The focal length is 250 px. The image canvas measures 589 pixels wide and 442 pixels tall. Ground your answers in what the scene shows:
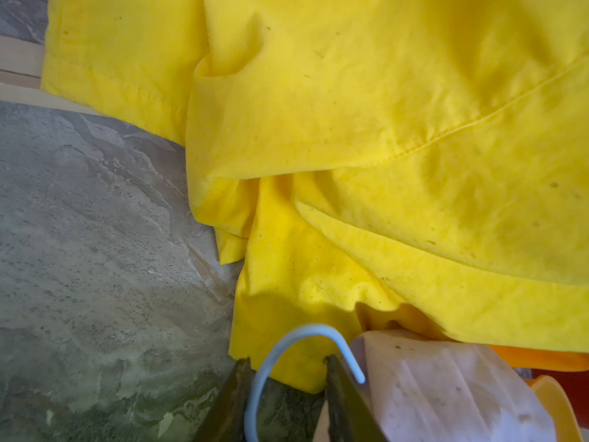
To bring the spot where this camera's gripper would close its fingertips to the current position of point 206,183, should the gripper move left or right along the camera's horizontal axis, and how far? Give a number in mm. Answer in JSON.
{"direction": "left", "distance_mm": 47}

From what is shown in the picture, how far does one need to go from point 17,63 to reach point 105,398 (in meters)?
0.194

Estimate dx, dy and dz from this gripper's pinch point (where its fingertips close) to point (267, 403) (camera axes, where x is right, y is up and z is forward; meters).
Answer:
(-0.018, -0.080, 0.094)

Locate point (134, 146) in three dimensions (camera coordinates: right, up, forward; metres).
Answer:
(-0.125, 0.054, 0.191)

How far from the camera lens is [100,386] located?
0.471 feet

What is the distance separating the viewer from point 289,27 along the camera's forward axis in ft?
0.413

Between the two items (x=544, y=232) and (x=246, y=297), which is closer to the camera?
(x=544, y=232)

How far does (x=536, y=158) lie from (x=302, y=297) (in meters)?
0.145

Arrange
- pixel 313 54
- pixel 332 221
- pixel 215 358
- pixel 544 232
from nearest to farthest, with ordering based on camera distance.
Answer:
1. pixel 544 232
2. pixel 313 54
3. pixel 332 221
4. pixel 215 358

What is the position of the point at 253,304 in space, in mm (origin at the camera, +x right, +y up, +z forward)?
(-32, -60, 187)

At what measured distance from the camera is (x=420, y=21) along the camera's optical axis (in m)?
0.114

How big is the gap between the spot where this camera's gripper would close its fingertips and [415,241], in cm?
7.8

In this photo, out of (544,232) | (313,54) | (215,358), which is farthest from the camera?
(215,358)

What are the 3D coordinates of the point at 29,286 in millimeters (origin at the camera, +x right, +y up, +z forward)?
(-157, -36, 141)

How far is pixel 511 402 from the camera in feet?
0.492

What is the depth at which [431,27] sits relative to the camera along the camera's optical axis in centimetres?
11.2

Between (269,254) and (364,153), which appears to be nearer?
(364,153)

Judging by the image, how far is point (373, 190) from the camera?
4.62 inches

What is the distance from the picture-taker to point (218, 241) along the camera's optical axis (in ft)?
0.637

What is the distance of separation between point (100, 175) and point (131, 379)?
13.2 centimetres

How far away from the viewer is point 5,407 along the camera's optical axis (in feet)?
0.405

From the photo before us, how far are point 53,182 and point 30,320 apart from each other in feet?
0.268

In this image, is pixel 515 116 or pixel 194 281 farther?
pixel 194 281

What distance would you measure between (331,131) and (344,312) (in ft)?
0.420

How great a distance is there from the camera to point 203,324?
18.0 centimetres

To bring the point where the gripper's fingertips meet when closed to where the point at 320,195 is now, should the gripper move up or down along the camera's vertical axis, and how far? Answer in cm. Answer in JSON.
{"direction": "up", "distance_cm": 6.5}
